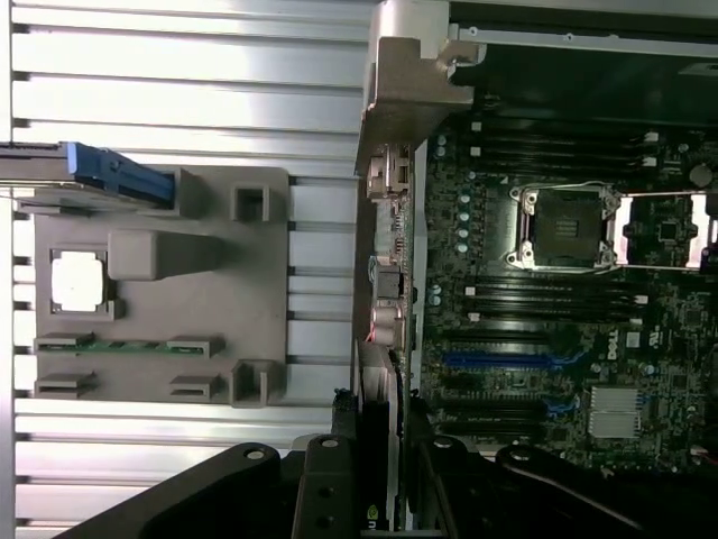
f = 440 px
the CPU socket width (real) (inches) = 3.2
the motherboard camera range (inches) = 15.0
